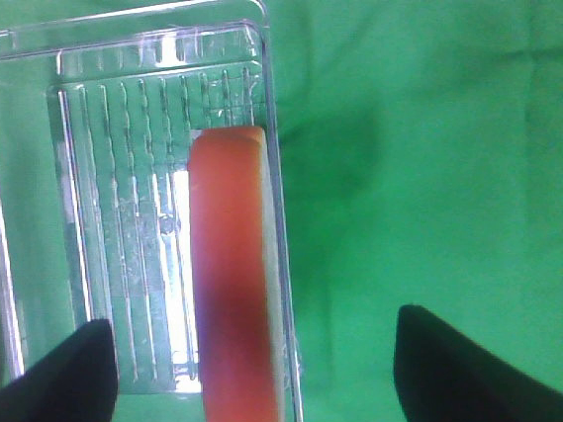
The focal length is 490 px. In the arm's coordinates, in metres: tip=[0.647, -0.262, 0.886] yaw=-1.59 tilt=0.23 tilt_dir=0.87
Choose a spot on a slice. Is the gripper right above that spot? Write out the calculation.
Slice: at (232, 222)
Where the gripper would land: (254, 325)
Gap right in the image ≈ -0.008 m
Gap up in the image ≈ 0.027 m
Image right, in the arm's axes = (cos(yaw), sin(yaw)) = (cos(-1.59), sin(-1.59)) = (-0.019, -1.000)
Image up, in the arm's axes = (-sin(yaw), cos(yaw)) = (1.000, -0.019)
Move = gap right × image right + gap up × image up = -0.008 × (-0.019, -1.000) + 0.027 × (1.000, -0.019) = (0.027, 0.007) m
New position = tip + move = (0.647, -0.262) + (0.027, 0.007) = (0.674, -0.255) m
Distance to move = √(0.027² + 0.007²) = 0.028 m
Lined up (within 0.02 m)? 0.028 ≥ 0.02, so no
